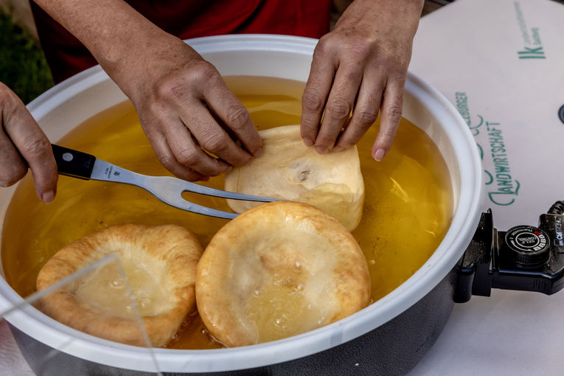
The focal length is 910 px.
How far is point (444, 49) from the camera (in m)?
1.162
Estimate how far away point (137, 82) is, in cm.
85.3
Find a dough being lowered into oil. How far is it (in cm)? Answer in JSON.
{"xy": [301, 177], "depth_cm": 90.4}
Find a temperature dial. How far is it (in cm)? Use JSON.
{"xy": [527, 246], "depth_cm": 78.3}
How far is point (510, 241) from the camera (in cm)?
79.4
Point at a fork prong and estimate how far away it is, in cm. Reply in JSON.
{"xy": [223, 193], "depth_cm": 83.3}
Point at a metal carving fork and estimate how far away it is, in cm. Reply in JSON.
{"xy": [147, 182], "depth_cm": 83.0}
